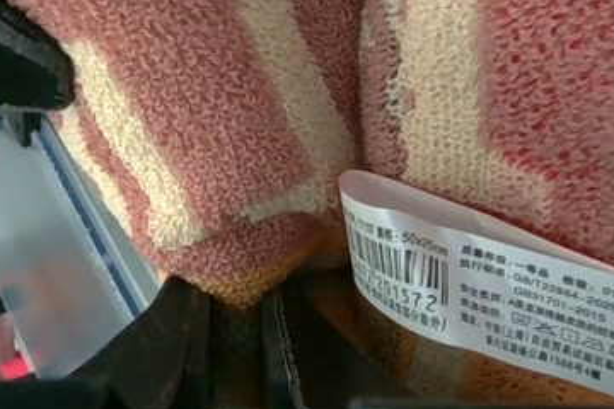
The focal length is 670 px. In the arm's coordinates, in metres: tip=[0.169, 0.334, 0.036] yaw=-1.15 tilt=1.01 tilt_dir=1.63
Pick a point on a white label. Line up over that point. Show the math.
White label: pixel (461, 276)
Where the gripper would land: (239, 265)
Gap right in the image: about 0.059 m
Gap up in the image: about 0.041 m
Image right, in the arm's axes = (cos(yaw), sin(yaw)) = (cos(-1.15), sin(-1.15)) = (0.408, -0.913)
Image up, in the arm's axes = (-sin(yaw), cos(yaw)) = (0.913, 0.408)
Move = gap right * image right + gap up * image up = 0.059 * (0.408, -0.913) + 0.041 * (0.913, 0.408) = (0.062, -0.037) m
New position = tip + move = (0.169, 0.334) + (0.062, -0.037) = (0.231, 0.297) m
Distance to move = sqrt(0.062^2 + (-0.037)^2) = 0.072 m
Lined up before the move (within 0.02 m)? 0.072 >= 0.02, so no
